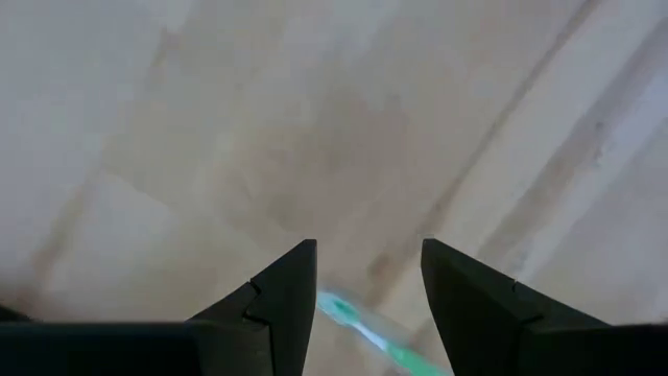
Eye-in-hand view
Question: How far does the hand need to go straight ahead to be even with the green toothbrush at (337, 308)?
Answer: approx. 0.097 metres

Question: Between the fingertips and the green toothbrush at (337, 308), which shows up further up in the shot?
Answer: the fingertips

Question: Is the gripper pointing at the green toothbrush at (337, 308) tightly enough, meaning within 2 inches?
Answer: no

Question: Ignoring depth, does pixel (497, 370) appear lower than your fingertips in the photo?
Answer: yes

